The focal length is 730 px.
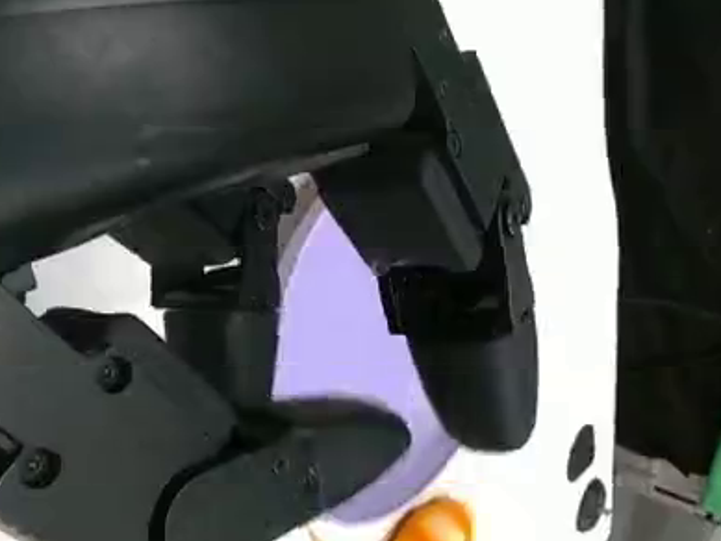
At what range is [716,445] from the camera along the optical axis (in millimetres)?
957

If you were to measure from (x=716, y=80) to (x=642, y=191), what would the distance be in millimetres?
160

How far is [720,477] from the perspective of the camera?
3.035ft

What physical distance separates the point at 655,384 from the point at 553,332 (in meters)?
0.517

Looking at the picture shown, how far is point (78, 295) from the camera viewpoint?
0.834 feet

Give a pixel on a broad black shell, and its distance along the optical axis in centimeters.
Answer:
(104, 28), 6.3 centimeters

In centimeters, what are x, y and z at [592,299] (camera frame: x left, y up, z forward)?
(-19.8, -2.5, 61.0)

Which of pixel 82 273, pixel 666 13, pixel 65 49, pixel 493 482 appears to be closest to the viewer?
pixel 65 49

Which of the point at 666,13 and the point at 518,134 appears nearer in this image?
the point at 518,134

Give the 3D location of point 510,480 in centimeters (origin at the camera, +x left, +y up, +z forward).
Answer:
(-11.6, -16.3, 54.9)

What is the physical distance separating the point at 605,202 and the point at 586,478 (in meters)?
0.274

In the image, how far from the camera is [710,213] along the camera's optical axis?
0.870 meters

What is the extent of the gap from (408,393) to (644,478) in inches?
30.43

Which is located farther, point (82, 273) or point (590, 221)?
point (590, 221)

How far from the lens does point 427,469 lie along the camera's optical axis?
39.4cm

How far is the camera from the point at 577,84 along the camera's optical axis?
1.689 feet

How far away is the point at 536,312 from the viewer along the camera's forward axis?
20.93 inches

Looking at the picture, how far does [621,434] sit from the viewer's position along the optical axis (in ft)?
3.442
